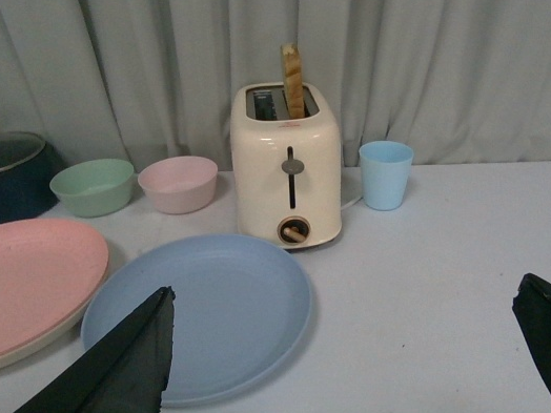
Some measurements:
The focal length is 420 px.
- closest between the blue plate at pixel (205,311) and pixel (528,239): The blue plate at pixel (205,311)
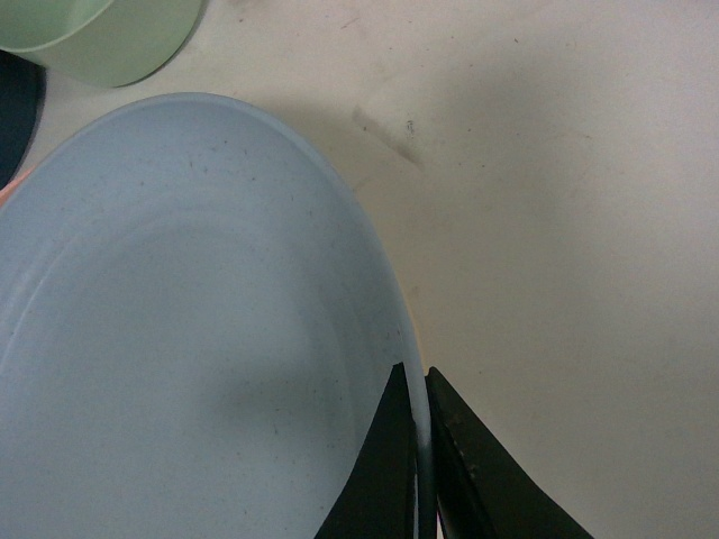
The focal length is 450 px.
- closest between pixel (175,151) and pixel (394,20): Pixel (175,151)
